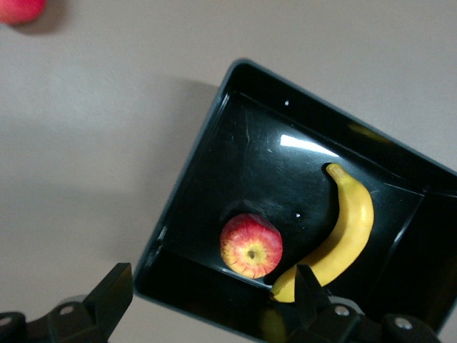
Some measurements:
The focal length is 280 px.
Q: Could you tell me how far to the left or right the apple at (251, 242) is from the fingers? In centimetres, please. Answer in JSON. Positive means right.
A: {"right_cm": 3.3}
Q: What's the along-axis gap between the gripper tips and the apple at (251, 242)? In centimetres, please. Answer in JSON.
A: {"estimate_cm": 13.4}
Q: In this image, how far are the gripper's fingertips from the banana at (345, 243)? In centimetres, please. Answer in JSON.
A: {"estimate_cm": 22.8}
